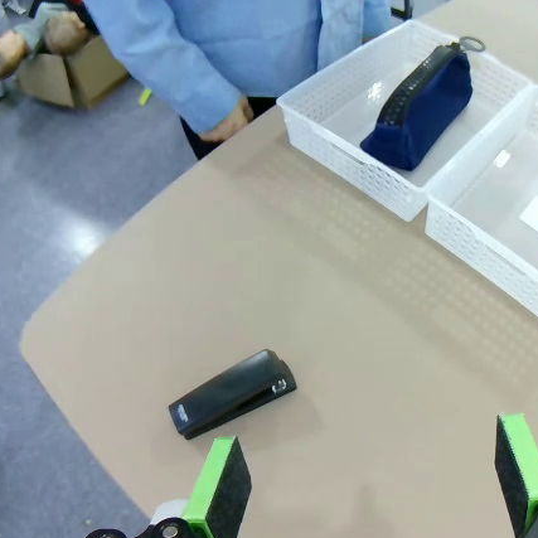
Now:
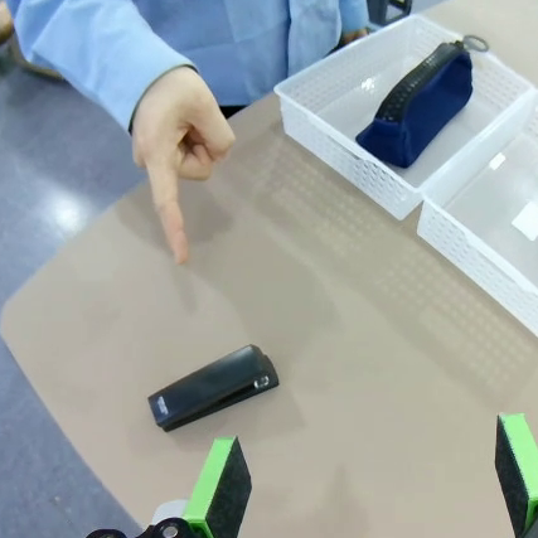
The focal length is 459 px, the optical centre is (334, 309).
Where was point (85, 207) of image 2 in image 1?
[101, 232]
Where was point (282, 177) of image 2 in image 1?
[290, 187]
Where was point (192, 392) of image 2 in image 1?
[210, 399]
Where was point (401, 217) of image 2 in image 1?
[409, 218]
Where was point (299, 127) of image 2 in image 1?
[303, 137]
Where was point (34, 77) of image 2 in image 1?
[44, 107]
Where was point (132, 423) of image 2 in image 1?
[154, 433]
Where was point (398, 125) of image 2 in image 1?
[400, 128]
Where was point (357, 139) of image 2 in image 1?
[361, 145]
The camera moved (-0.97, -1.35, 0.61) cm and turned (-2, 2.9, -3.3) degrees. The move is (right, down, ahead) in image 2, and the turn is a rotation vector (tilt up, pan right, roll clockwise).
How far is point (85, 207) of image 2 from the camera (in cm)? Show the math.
In image 1: (101, 232)
Lens distortion: too large to triangulate
Estimated depth ≈ 156.2 cm
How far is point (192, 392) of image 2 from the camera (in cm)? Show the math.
In image 1: (210, 399)
Lens distortion: too large to triangulate
Estimated depth ≈ 38.3 cm
